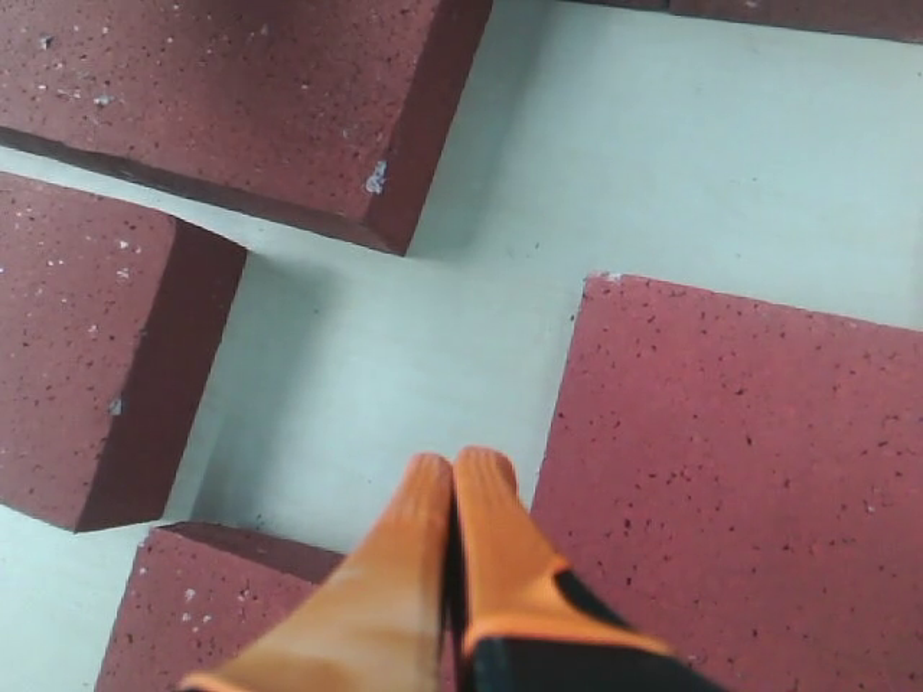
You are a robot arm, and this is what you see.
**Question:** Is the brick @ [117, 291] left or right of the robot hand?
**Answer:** left

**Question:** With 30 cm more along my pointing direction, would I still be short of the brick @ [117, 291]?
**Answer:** no

